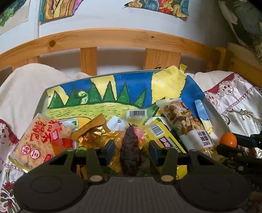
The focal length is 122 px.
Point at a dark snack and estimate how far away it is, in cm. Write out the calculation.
Location: (130, 147)
Edges: (120, 151), (140, 151)
Span in the image = 140 - 120 = 20 px
Physical span ≈ 2.4 cm
Distance = focal length * physical span / span in the image = 122 * 2.4 / 20 = 14.6 cm
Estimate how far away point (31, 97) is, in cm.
21.9
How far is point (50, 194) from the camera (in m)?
0.04
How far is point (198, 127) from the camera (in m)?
0.17
